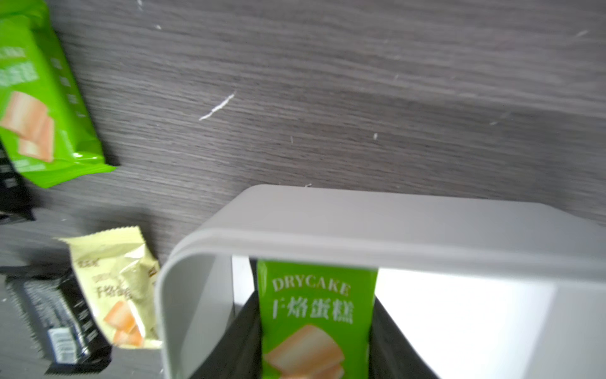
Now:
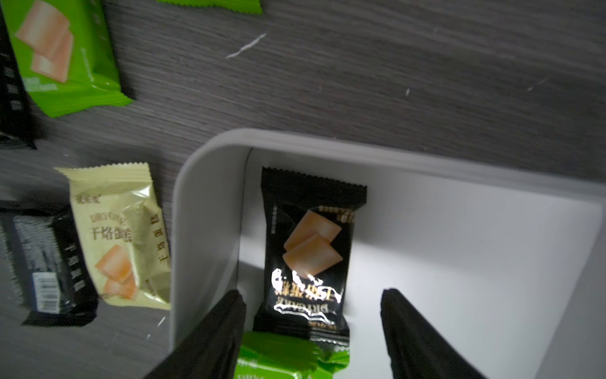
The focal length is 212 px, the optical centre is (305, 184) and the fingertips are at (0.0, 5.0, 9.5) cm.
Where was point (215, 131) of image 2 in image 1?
[197, 188]
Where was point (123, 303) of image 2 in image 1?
[133, 347]
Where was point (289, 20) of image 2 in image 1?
[254, 79]
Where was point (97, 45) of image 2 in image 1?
[76, 123]
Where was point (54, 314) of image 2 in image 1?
[72, 364]
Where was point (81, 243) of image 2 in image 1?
[87, 300]
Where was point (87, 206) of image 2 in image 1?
[88, 269]
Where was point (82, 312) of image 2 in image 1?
[98, 359]
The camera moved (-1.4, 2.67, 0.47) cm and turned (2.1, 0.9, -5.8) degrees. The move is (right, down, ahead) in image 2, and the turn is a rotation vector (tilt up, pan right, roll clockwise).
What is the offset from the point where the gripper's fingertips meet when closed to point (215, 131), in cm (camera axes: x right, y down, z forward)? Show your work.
In image 1: (197, 188)
Lens distortion: small
With the camera's turn undone = (197, 188) rotated by (-2.1, -0.9, 5.8) degrees = (192, 185)
Shift in y = 185 - 131 = 54 px
Pixels from centre = 185 - 184 = 1 px
Depth = (focal length * move down - pixels from centre * move ahead) / shift = (212 * 2.67 - 1 * 0.47) / 54 = (566.04 - 0.47) / 54 = 565.57 / 54 = 10.5 cm
Right of the camera = (x - centre x) * depth / focal length = (215 - 305) * 10.5 / 212 = -4.5 cm
Down from the camera = (y - centre y) * depth / focal length = (131 - 184) * 10.5 / 212 = -2.6 cm
Offset = (right, down, depth) - fingertips = (-4.5, -2.6, 10.5) - (0.0, 5.0, 9.5) = (-4.5, -7.6, 1.0) cm
Between the fingers? no
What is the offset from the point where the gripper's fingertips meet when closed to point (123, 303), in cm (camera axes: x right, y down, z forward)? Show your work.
In image 1: (133, 347)
Lens distortion: small, but non-square pixels can throw off triangulation
Estimated depth: about 13.5 cm
Right of the camera: about -11.6 cm
Down from the camera: about 7.1 cm
Offset = (right, down, depth) - fingertips = (-11.6, 7.1, 13.5) - (0.0, 5.0, 9.5) = (-11.6, 2.1, 4.0) cm
Between the fingers? no
